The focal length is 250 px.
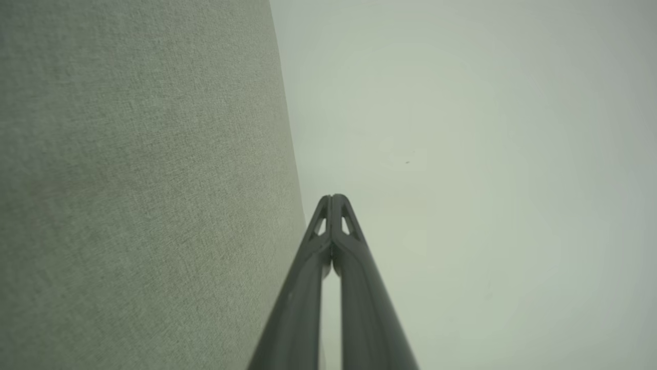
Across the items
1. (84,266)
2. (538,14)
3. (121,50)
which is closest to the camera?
(84,266)

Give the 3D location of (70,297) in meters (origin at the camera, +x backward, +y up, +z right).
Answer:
(-0.120, -0.053, -0.134)

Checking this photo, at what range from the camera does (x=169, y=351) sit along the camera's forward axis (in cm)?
17.5

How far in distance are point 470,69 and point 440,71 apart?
5.8cm

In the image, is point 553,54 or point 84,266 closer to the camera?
point 84,266

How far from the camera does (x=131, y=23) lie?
0.161 meters

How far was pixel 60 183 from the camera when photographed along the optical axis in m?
0.119

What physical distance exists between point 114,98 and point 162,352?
6.87 inches

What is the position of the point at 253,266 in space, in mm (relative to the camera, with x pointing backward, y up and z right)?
(-298, -85, -91)

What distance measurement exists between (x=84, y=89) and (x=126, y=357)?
0.161 meters

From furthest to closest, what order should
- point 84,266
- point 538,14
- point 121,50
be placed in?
1. point 538,14
2. point 121,50
3. point 84,266

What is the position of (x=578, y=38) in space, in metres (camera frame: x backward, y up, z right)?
(-0.435, 0.299, 0.470)

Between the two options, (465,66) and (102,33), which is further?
(465,66)

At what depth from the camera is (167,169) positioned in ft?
0.607

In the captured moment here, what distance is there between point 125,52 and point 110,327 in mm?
174

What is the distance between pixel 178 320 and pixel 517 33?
0.666 metres

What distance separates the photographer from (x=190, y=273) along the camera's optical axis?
20.0cm

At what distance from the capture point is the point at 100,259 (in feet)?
0.445

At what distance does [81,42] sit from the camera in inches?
5.08

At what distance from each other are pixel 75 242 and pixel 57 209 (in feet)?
0.063

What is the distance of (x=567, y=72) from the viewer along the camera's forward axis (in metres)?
0.453

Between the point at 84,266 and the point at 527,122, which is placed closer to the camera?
the point at 84,266

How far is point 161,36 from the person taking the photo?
0.618 ft
